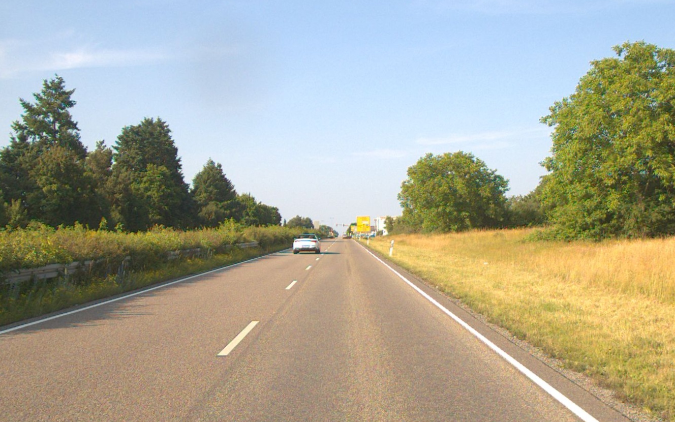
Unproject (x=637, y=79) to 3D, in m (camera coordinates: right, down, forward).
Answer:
(16.85, -7.05, 45.82)

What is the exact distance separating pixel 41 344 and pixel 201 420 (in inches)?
215

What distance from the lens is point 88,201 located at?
7481 cm

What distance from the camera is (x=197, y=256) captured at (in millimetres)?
35395

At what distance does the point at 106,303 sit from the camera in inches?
699

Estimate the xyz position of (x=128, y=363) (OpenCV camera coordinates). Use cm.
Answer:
(-243, 170, 962)

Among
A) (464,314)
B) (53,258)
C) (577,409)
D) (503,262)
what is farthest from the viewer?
(503,262)

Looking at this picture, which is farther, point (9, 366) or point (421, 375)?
point (9, 366)

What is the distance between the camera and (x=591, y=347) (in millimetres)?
11401

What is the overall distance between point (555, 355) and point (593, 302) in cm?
909

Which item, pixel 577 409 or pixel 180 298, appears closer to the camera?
pixel 577 409

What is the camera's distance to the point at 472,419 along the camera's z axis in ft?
22.4

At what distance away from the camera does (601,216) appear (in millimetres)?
49042

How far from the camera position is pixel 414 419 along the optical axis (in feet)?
22.4

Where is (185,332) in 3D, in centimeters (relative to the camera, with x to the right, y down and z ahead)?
(-230, 176, 1250)

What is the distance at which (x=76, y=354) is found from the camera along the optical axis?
34.0 ft

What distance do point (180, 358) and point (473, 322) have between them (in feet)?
19.4

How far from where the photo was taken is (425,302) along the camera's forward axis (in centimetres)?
1826

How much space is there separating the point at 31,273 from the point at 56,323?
145 inches

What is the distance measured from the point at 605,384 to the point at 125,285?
15654 millimetres

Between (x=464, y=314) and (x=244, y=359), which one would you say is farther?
(x=464, y=314)

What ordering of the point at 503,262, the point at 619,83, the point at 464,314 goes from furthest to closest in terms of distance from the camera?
the point at 619,83 > the point at 503,262 > the point at 464,314

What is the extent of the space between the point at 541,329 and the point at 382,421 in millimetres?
7226
